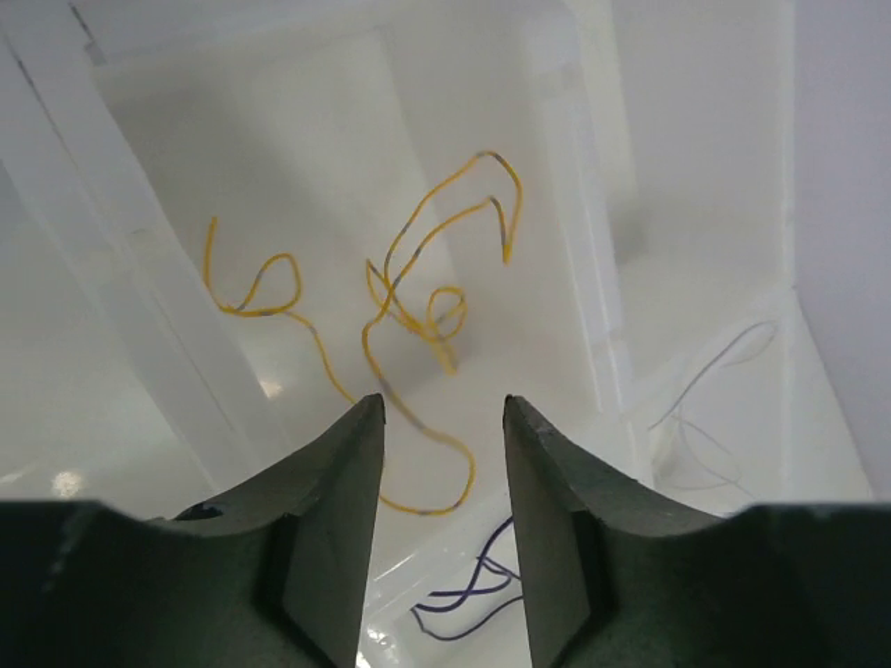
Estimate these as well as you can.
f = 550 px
The straight-line distance between the gripper tips and the white moulded-plastic divided tray at pixel column 585, row 208 is 0.079m.
